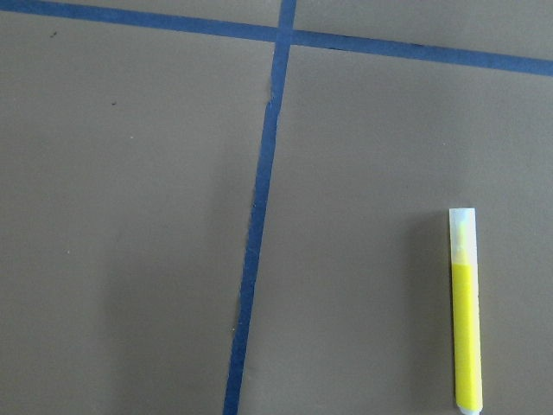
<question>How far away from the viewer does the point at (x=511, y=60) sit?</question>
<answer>0.266 metres.</answer>
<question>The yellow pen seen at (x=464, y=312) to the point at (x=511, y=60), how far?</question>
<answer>0.170 metres.</answer>
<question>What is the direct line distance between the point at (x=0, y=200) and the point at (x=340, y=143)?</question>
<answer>0.241 metres.</answer>
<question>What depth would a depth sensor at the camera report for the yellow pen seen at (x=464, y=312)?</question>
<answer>0.262 metres.</answer>
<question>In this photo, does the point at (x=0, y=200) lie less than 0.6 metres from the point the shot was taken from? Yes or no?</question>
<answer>Yes.</answer>
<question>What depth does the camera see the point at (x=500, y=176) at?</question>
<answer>0.266 metres.</answer>
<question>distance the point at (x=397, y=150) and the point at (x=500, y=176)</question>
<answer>0.070 metres.</answer>
